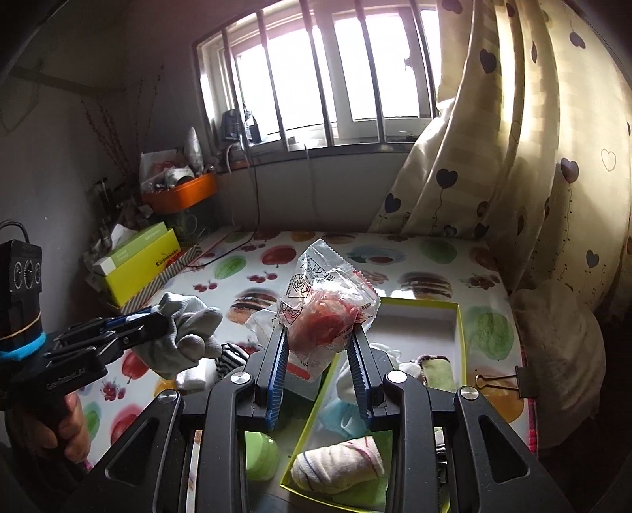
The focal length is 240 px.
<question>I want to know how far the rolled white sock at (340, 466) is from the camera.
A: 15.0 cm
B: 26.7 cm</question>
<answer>A: 15.0 cm</answer>
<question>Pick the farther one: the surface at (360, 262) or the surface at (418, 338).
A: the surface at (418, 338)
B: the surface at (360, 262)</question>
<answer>B: the surface at (360, 262)</answer>
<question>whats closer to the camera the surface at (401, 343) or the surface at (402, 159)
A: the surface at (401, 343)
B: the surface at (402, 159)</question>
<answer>A: the surface at (401, 343)</answer>
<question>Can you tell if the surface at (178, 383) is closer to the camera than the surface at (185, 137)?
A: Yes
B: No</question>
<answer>A: Yes</answer>
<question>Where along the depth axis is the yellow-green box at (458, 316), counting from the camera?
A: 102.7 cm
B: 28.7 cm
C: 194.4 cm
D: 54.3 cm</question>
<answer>B: 28.7 cm</answer>
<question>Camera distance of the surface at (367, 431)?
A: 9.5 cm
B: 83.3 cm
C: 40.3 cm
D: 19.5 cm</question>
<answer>D: 19.5 cm</answer>
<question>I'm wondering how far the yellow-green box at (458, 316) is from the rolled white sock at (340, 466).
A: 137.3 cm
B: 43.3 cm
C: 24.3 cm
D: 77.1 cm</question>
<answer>C: 24.3 cm</answer>
